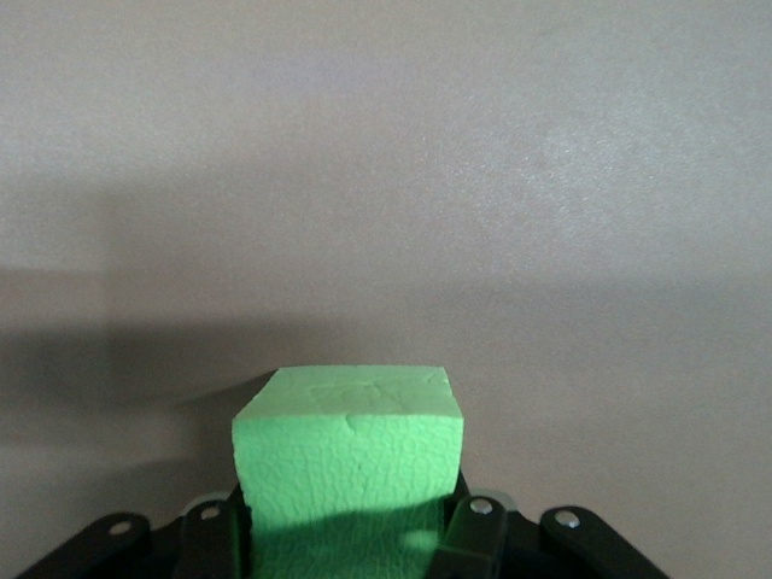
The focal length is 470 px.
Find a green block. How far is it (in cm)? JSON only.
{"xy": [346, 449], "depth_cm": 11.5}
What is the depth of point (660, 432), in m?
0.180
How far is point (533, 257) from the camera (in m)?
0.173
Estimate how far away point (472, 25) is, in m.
0.166
